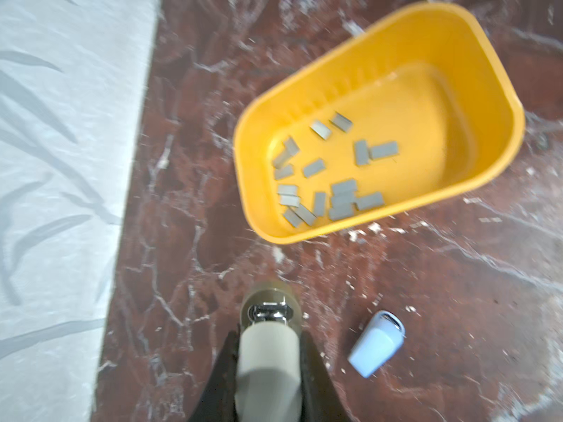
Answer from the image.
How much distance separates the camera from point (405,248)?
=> about 0.253 m
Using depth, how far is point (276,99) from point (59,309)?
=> about 0.530 m
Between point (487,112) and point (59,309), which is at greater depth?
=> point (59,309)
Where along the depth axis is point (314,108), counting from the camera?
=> about 0.308 m
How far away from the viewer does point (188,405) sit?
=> about 0.349 m
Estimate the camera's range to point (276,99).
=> about 0.285 m
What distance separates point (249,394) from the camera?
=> about 0.071 m
